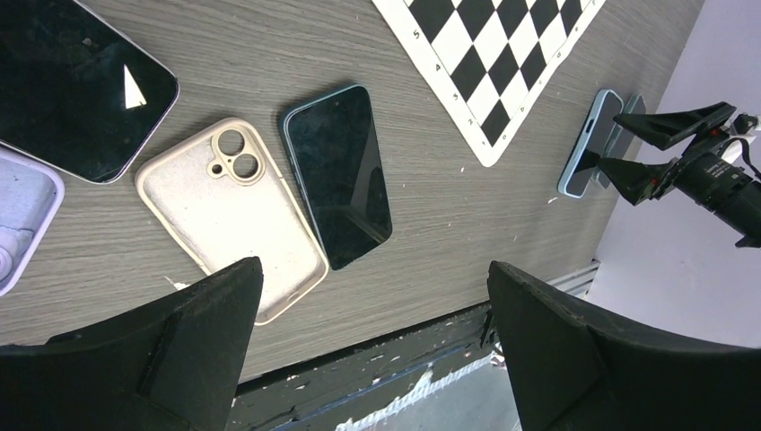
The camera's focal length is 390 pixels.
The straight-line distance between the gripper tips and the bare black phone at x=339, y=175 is 16 cm.
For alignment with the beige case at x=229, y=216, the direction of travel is left.
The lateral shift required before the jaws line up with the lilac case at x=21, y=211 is 17 cm to the left.
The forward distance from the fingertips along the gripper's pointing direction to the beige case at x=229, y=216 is 8 cm.
